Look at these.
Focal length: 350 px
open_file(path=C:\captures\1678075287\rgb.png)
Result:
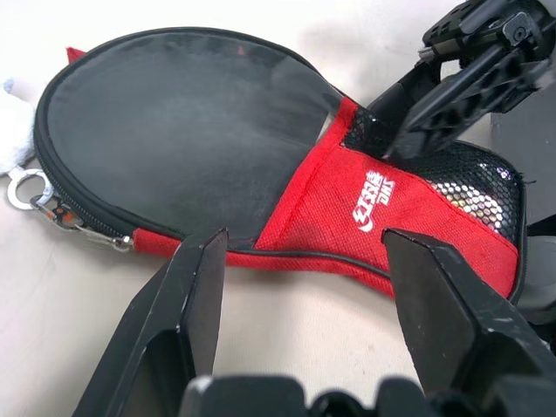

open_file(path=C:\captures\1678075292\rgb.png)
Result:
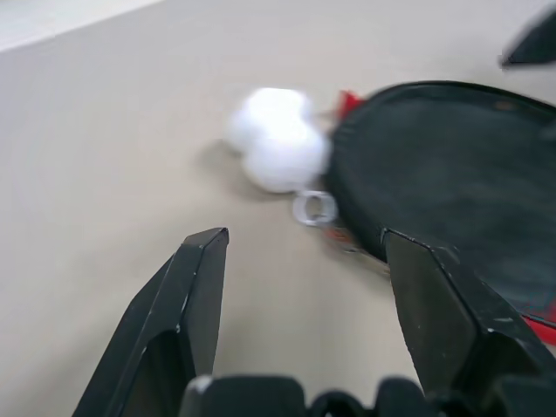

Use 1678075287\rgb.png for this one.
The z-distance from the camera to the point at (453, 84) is 15.3 cm.
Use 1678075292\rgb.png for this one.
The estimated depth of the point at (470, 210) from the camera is 16.6 cm.
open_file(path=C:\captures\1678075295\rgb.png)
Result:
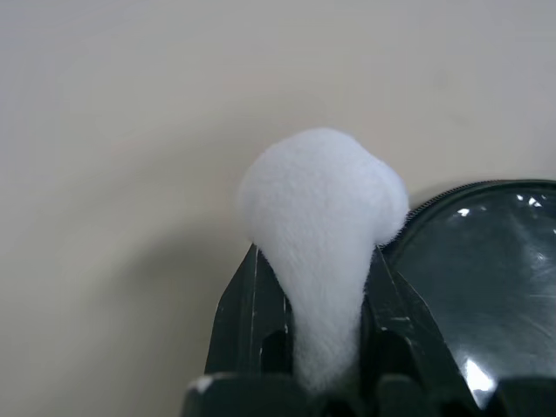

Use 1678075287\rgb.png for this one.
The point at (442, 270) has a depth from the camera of 7.1 cm.
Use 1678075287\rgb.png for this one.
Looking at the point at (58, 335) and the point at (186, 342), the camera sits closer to the point at (186, 342).
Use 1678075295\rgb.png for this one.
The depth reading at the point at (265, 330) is 5.7 cm.
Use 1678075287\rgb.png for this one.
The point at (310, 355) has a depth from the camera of 13.1 cm.
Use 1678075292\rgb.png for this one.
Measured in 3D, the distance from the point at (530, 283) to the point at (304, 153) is 11.3 cm.
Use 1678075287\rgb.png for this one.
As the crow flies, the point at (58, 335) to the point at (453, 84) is 18.8 cm.
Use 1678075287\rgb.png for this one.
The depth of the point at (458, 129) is 16.6 cm.
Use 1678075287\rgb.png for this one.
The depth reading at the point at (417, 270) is 8.2 cm.
